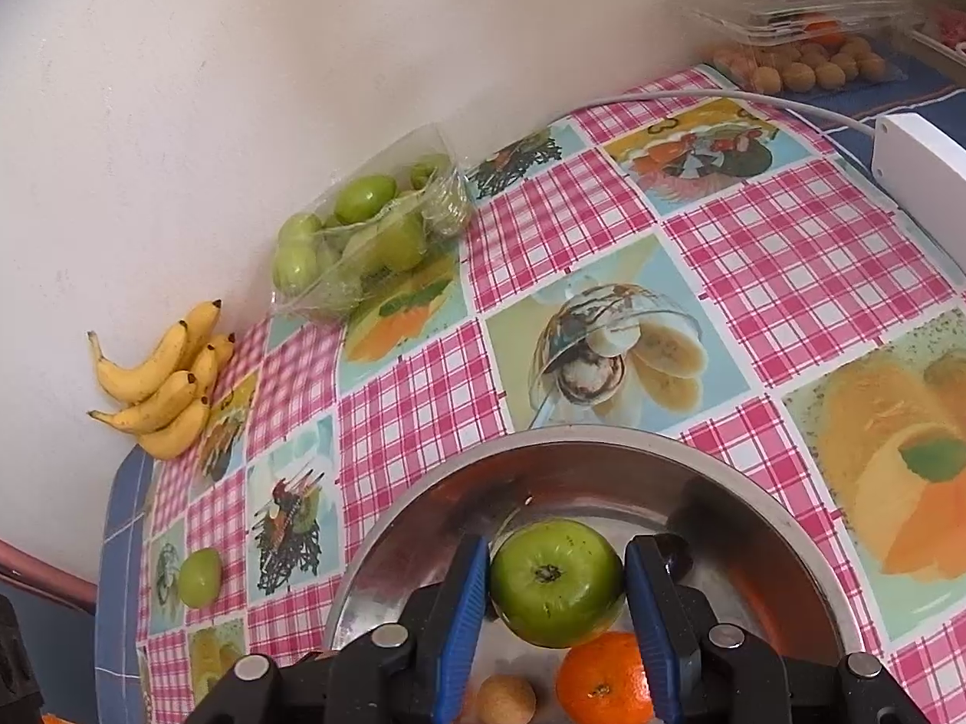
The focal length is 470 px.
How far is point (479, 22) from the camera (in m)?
0.28
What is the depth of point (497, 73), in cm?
32.2
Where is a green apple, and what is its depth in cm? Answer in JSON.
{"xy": [555, 584], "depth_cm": 10.4}
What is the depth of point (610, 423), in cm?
22.0
